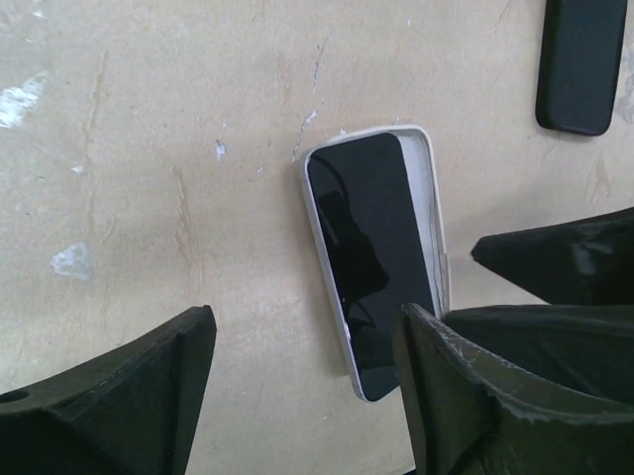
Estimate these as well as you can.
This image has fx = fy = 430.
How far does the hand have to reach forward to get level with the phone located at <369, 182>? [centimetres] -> 11 centimetres
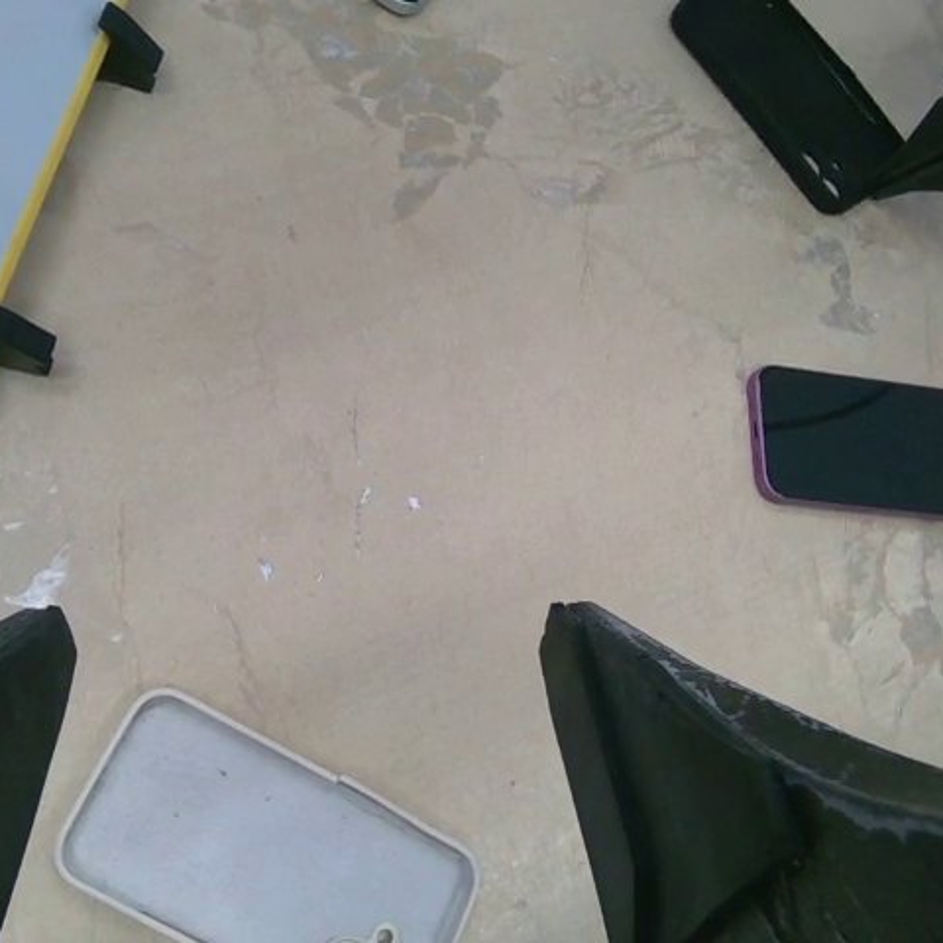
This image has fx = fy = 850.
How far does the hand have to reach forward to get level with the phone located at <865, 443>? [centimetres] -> 22 centimetres
